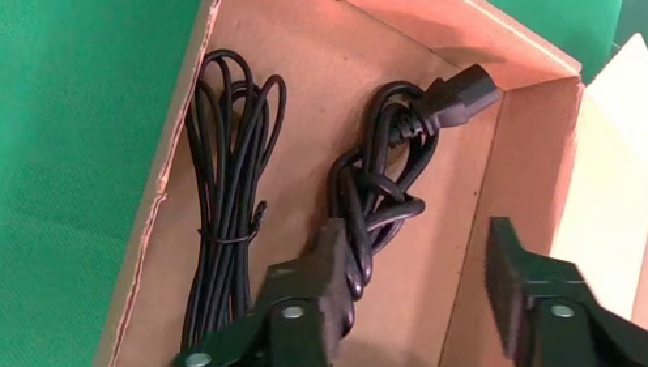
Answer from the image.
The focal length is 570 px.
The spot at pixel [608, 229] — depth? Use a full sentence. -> In this image, the depth of the spot at pixel [608, 229] is roughly 14.0 in.
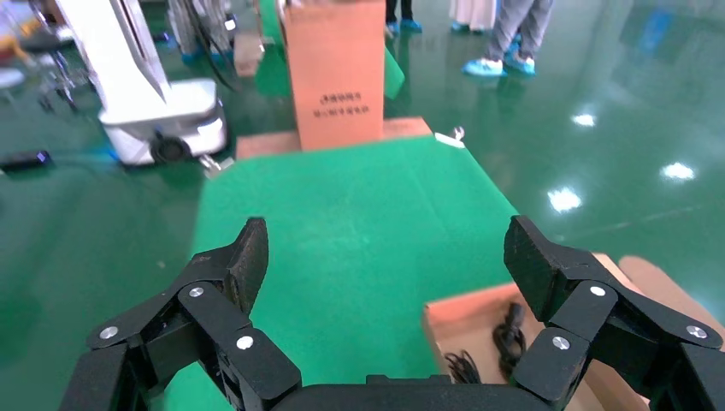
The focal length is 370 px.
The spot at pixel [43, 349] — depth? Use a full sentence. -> In this image, the depth of the spot at pixel [43, 349] is roughly 51.7 in.
